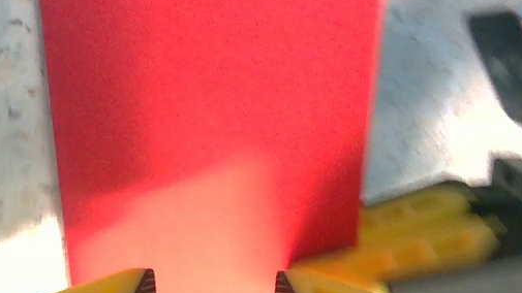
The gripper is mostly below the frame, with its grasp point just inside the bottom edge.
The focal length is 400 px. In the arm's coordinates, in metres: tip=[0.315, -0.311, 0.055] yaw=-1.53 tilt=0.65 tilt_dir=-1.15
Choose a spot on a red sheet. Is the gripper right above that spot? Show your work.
Red sheet: at (211, 45)
Where the gripper would land: (151, 234)
Offset right in the image ≈ 0.019 m
Offset up in the image ≈ 0.054 m
Image right, in the arm's axes = (cos(yaw), sin(yaw)) = (cos(-1.53), sin(-1.53)) = (0.041, -0.999)
Image up, in the arm's axes = (-sin(yaw), cos(yaw)) = (0.999, 0.041)
Move = offset right × image right + offset up × image up = 0.019 × (0.041, -0.999) + 0.054 × (0.999, 0.041) = (0.055, -0.017) m
Goal = tip + move = (0.315, -0.311) + (0.055, -0.017) = (0.370, -0.328) m
Distance to move = √(0.055² + (-0.017)²) = 0.058 m
Lined up (within 0.02 m)? 0.058 ≥ 0.02, so no
